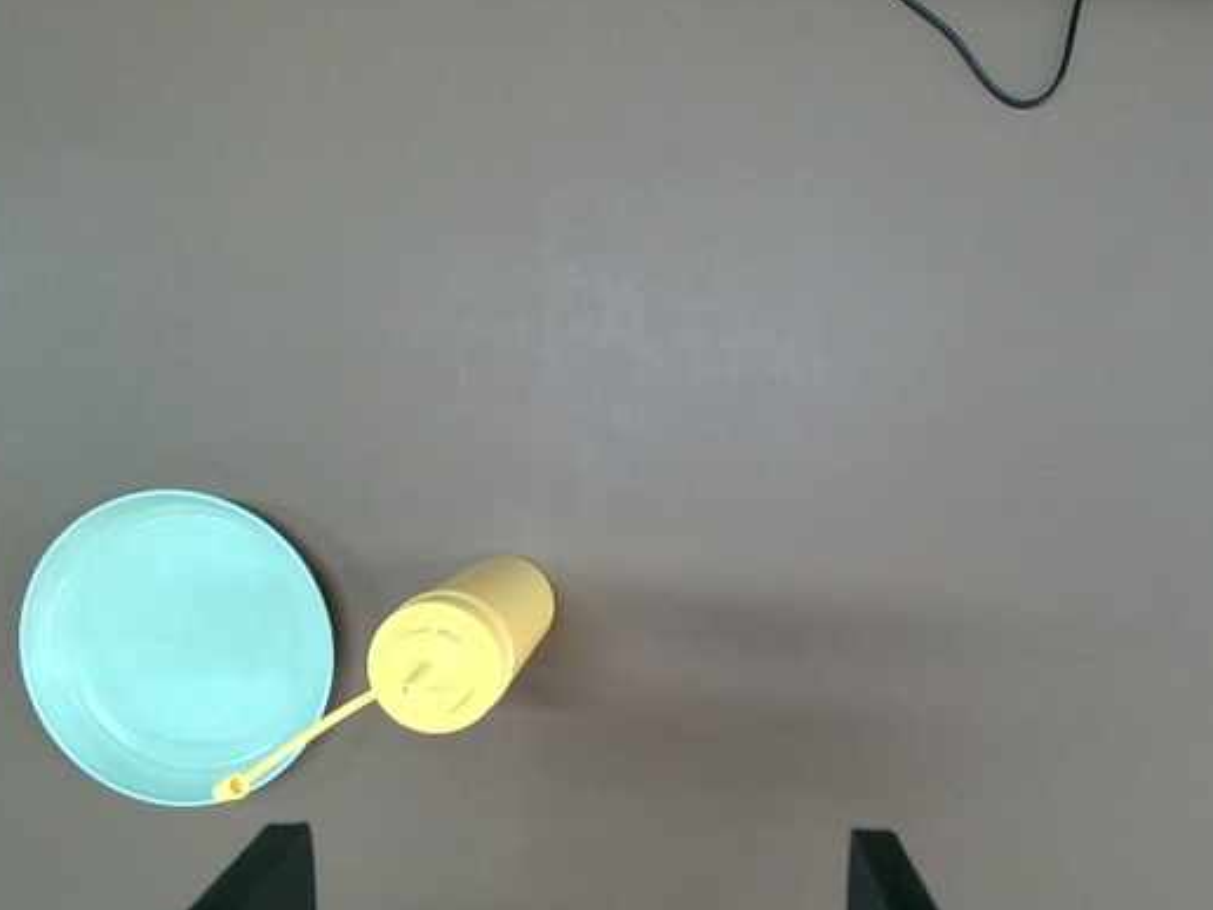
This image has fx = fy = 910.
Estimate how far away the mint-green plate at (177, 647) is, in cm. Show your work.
Physical size ≈ 19.4 cm
Edges: (49, 734), (289, 548)
Size in the image = √((289 − 49)² + (734 − 548)²) = 304 px
Depth = focal length × physical size ÷ size in the image = 910 × 19.4 ÷ 304 = 58.1 cm
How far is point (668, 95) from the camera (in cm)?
54.3
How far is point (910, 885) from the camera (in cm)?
12.8
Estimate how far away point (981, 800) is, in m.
0.570
